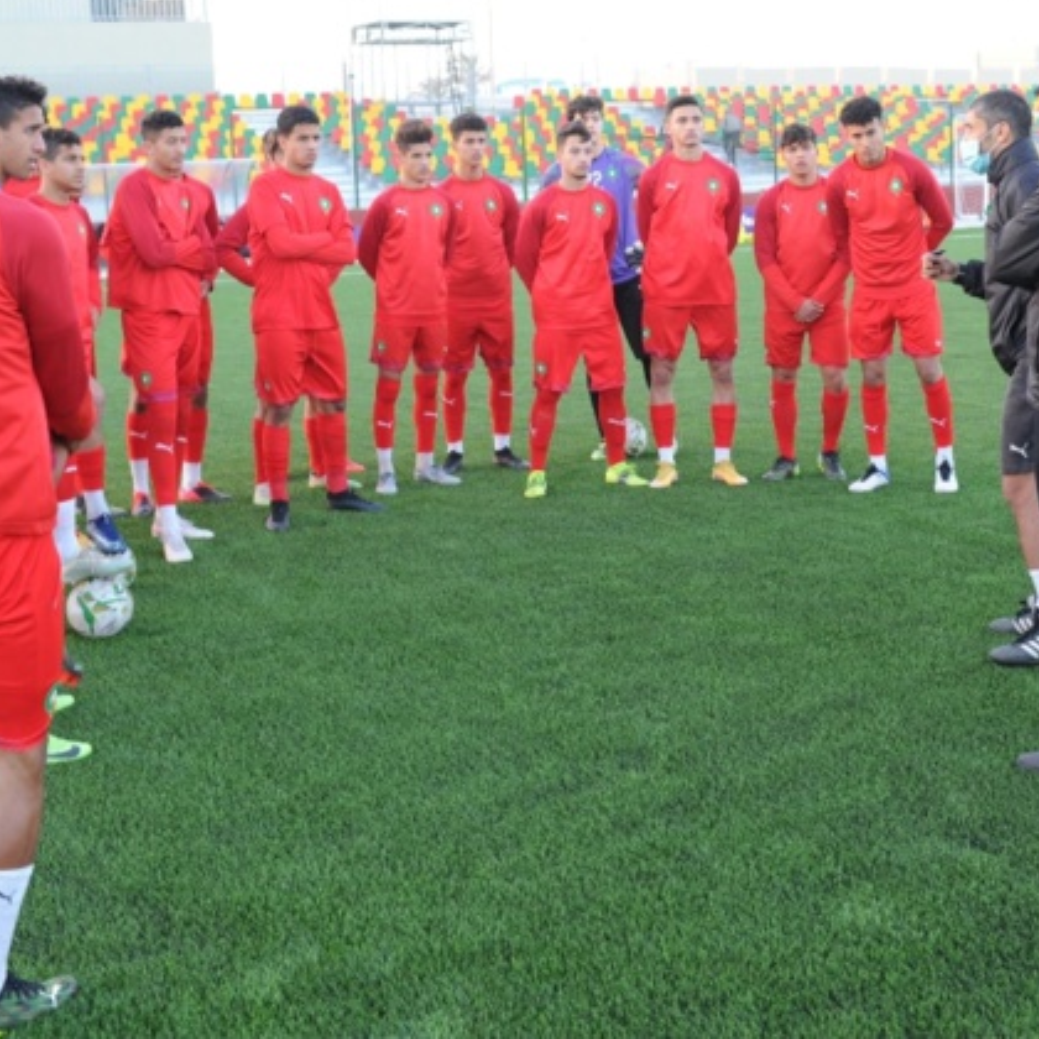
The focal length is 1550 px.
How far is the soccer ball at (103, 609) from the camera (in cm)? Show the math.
Endpoints: (64, 609), (134, 609)
Actual span ≈ 27.7 cm
Span in pixels = 134 − 64 = 70 px
Distance = focal length × actual span ÷ span in pixels = 1550 × 27.7 ÷ 70 = 613.4 cm
